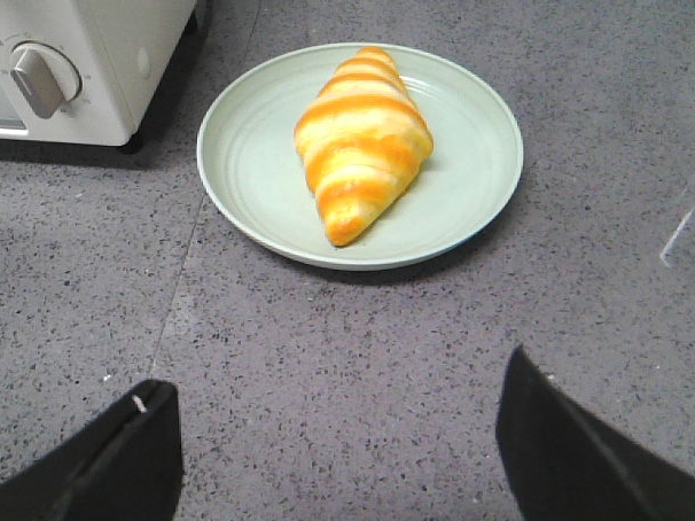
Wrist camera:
**Question:** For the hand to aim right at the bread, up or down according to its camera?
**Answer:** Up

**Question:** how much distance between gripper fingers and the plate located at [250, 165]
Roughly is fine.
**Answer:** 27 cm

**Question:** Give the depth of the bread relative to the camera. Roughly is fine.
**Answer:** 32 cm

